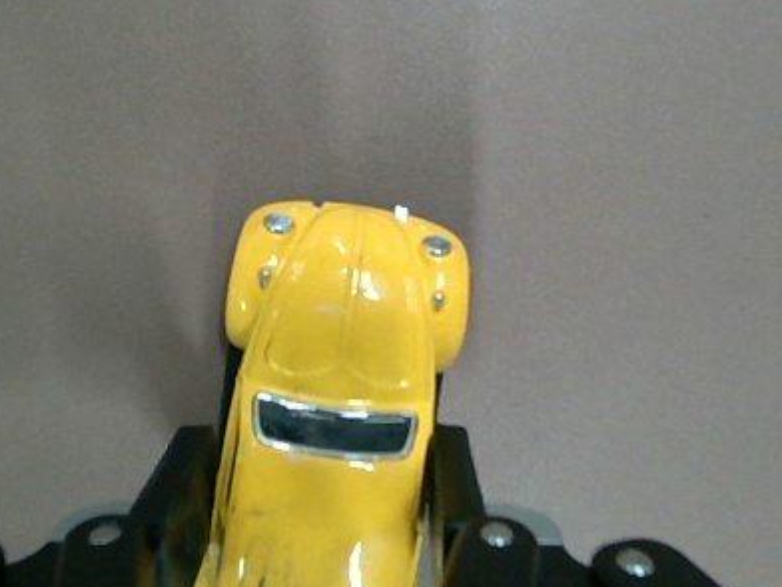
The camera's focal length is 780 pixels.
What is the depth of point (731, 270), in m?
0.176
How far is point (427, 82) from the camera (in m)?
0.167
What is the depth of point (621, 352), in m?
0.175
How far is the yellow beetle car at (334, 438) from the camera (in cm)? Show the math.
True size ≈ 3.6 cm
Edge pixels: (226, 426), (426, 449)
Size in pixels = √((426 − 226)² + (449 − 426)²) = 201 px
Depth = focal length × true size / size in pixels = 780 × 3.6 / 201 = 14.0 cm
